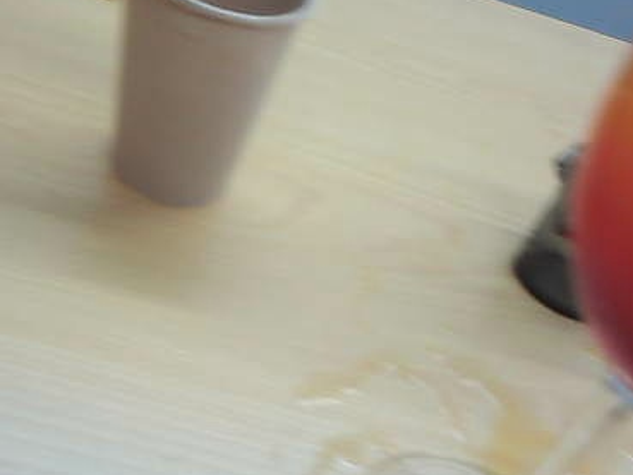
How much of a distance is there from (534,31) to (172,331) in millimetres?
495

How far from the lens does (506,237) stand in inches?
15.65

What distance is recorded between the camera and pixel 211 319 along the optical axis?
0.929 feet

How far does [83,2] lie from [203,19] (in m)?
0.208

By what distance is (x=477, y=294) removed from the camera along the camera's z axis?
35.2 cm

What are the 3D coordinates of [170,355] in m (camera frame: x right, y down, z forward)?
(-0.050, 0.041, 0.263)

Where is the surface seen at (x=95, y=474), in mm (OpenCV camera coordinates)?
(-64, 68, 220)

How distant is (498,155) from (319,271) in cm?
18.4

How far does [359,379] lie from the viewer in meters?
0.286

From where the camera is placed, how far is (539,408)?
308 mm

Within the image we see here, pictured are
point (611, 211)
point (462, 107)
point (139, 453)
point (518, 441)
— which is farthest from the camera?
point (462, 107)

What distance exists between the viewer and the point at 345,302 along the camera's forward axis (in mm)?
316

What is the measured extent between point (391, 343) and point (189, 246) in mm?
89

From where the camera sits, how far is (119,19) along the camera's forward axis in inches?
17.33

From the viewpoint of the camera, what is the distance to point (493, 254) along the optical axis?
381mm

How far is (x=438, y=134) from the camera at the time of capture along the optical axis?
0.460m

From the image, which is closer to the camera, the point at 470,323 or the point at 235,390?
the point at 235,390

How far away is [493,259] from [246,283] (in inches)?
5.24

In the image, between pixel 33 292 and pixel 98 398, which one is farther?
pixel 33 292

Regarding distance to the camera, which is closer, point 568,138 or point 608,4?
point 568,138

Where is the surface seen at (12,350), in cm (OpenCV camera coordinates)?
(-9.7, 3.6, 24.2)

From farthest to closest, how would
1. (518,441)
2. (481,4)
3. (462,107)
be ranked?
(481,4), (462,107), (518,441)

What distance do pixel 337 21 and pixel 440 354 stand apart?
1.005 ft
